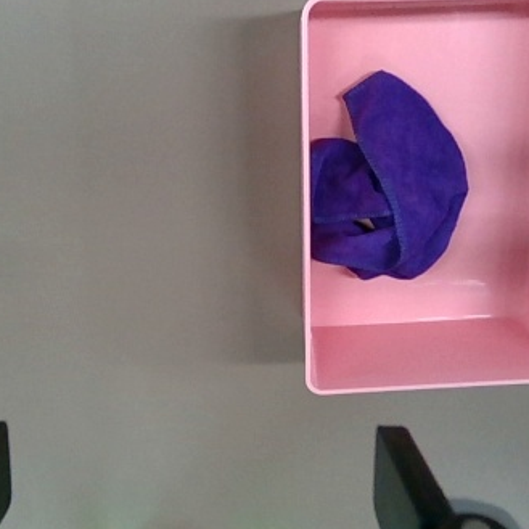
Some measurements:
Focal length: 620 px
The straight-line distance between the gripper tips and the cloth at (389,180) is thirty-nine centimetres.
